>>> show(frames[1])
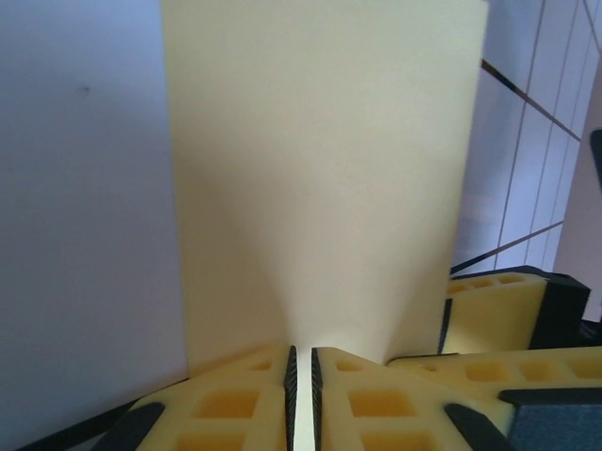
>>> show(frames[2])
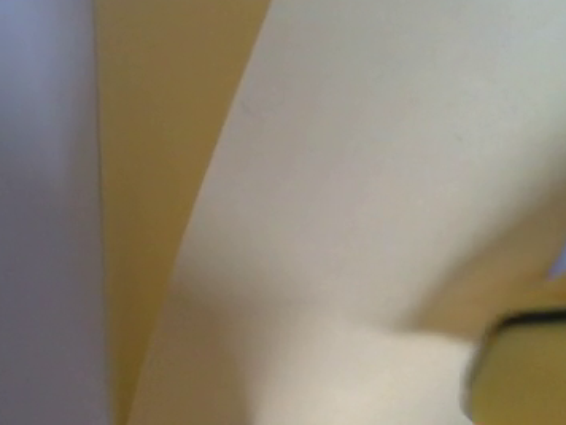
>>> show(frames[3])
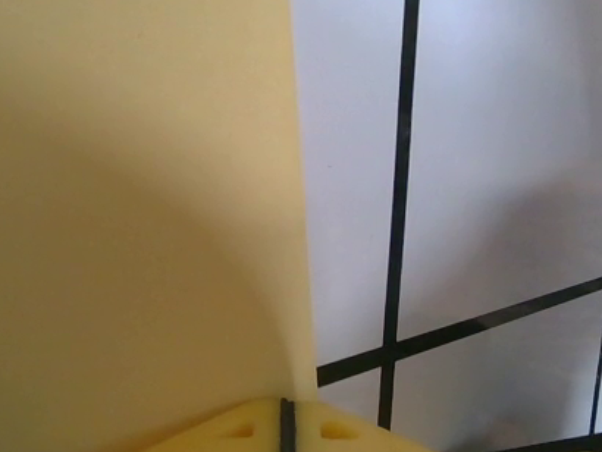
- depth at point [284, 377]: 93 millimeters
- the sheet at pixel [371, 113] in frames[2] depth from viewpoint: 93 millimeters
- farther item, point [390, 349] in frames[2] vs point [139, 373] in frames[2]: Point [390, 349] in frames[2]
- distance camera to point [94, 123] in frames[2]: 62 millimeters
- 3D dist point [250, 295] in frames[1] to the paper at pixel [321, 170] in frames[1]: 37 millimeters
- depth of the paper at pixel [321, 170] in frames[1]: 97 millimeters
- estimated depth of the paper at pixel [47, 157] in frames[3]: 65 millimeters
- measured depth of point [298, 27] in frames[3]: 87 millimeters
